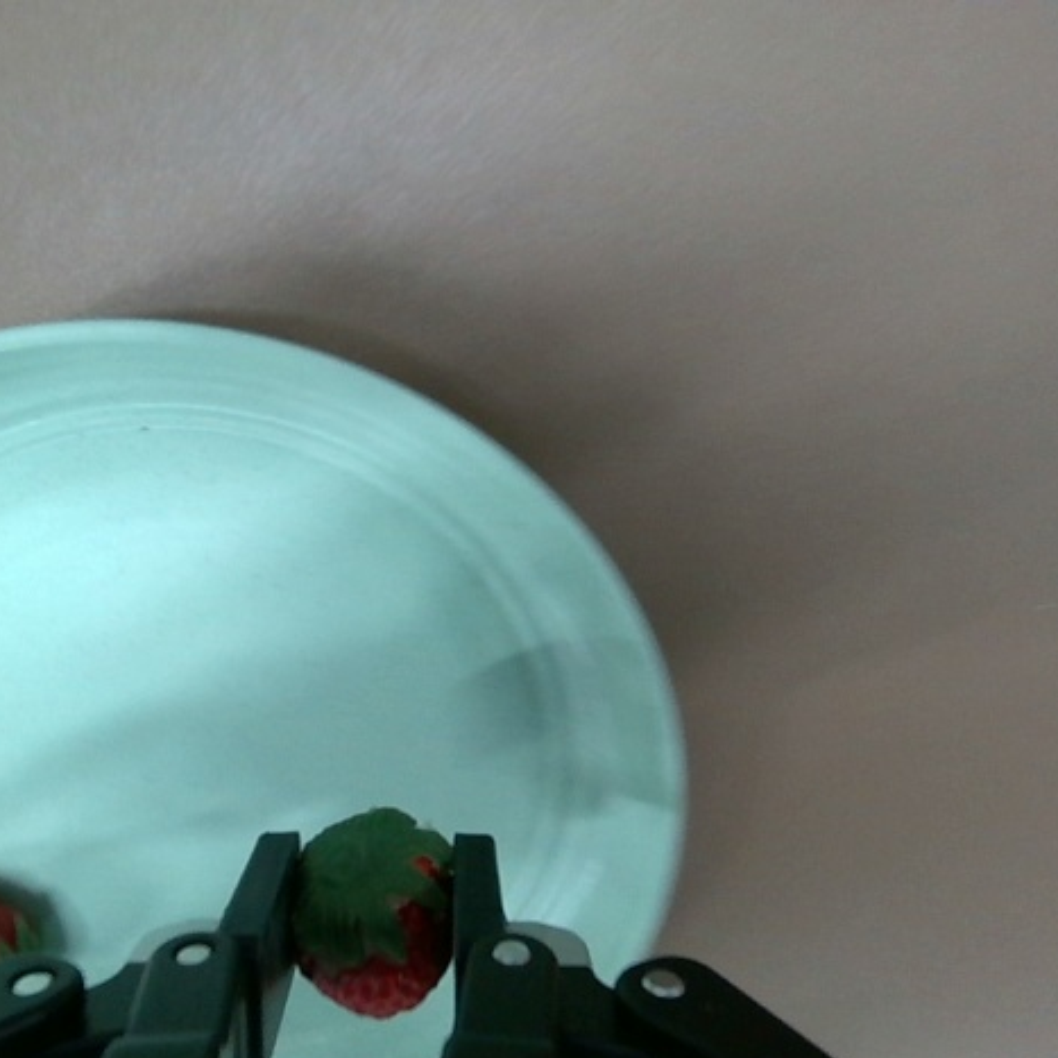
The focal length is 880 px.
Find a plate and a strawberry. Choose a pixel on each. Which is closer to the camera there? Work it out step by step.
Plate: pixel (75, 606), depth ≈ 17.5 cm
Strawberry: pixel (372, 900), depth ≈ 13.8 cm
Comparison: 13.8 < 17.5
Closer: strawberry
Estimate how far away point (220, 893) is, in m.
0.197
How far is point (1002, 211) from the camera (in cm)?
16.6
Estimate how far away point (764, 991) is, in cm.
22.3
